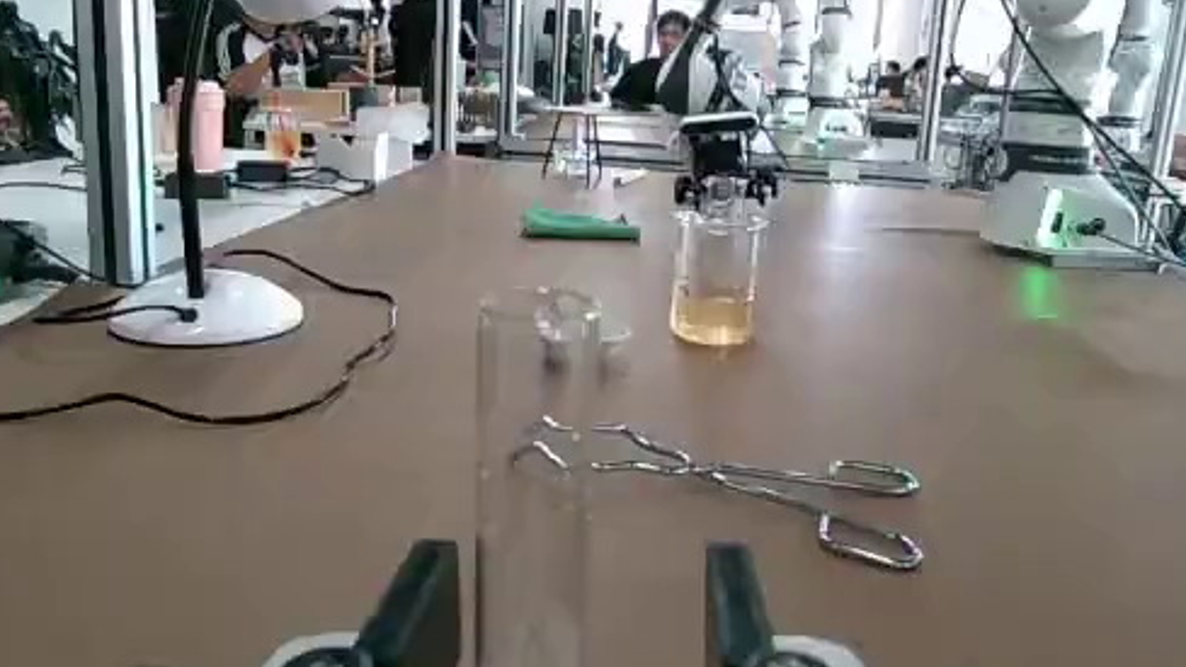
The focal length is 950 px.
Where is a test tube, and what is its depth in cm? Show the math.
Pixel: (537, 333)
Edge pixels: (476, 567), (585, 570)
Size in the image = √((585 − 476)² + (570 − 567)²) = 109 px
Actual size ≈ 1.6 cm
Distance from the camera = focal length × actual size ÷ size in the image = 950 × 1.6 ÷ 109 = 13.9 cm
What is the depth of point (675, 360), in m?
0.714
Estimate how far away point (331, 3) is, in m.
0.752
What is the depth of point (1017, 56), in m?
1.264
